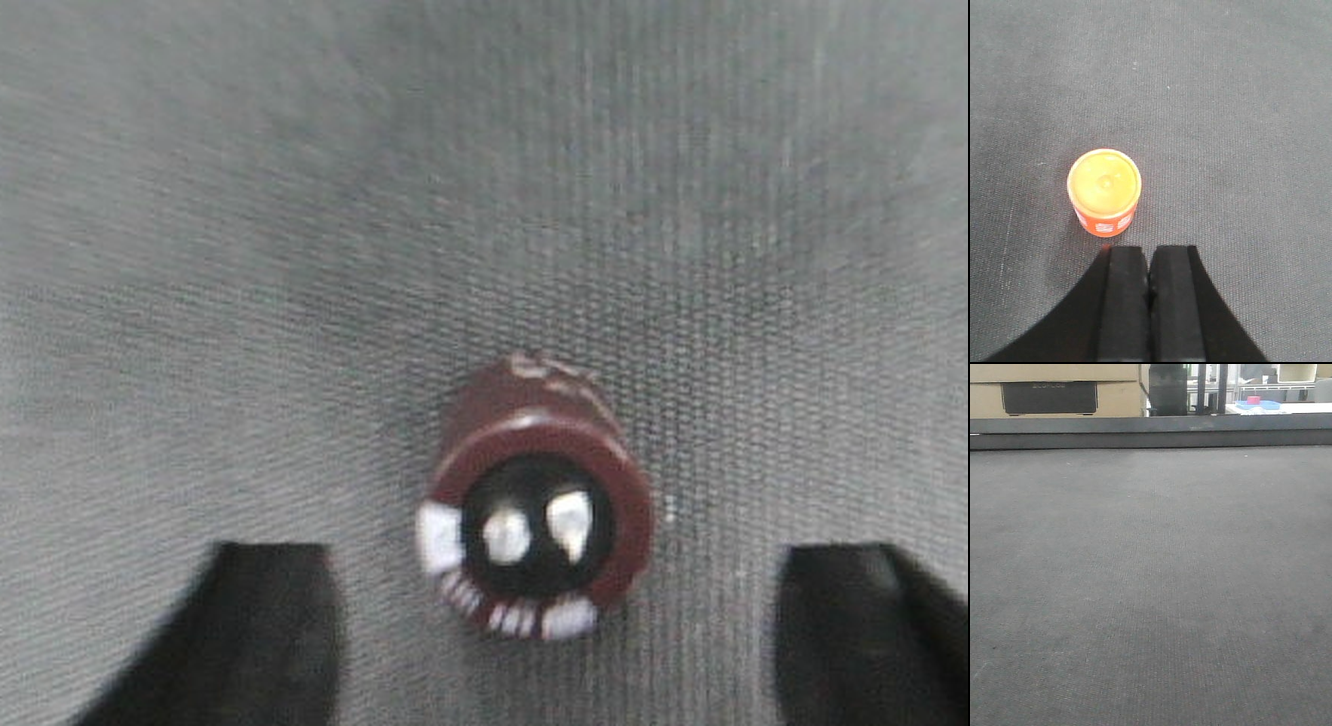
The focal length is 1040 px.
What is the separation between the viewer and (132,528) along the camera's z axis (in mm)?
175

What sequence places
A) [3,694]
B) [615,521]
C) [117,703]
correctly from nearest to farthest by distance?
[117,703]
[615,521]
[3,694]

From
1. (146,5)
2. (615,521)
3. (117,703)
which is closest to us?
(117,703)

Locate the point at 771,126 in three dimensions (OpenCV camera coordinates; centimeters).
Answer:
(4.5, -3.8, 16.2)

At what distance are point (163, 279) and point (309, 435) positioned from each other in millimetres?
33

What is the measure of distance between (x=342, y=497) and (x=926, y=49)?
4.62 inches

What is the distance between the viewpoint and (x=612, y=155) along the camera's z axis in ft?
0.533

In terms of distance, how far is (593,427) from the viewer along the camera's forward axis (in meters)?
0.121

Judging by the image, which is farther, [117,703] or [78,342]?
[78,342]

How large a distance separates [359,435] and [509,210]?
1.72 inches

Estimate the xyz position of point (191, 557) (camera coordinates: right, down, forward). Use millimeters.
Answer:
(-47, 32, 176)

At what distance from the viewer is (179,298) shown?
167 millimetres

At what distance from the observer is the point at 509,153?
162mm

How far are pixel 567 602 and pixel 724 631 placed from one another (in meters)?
0.068

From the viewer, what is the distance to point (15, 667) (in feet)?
0.588

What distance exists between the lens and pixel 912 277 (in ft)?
0.544

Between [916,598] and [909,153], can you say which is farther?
[909,153]

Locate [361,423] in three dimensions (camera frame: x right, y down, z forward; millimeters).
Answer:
(-20, 10, 171)

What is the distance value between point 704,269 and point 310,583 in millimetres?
90

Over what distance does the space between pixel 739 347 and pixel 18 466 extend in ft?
0.384

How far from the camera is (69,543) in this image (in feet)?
0.575

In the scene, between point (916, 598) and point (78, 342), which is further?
point (78, 342)

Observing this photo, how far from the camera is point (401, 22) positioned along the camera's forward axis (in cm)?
15.8
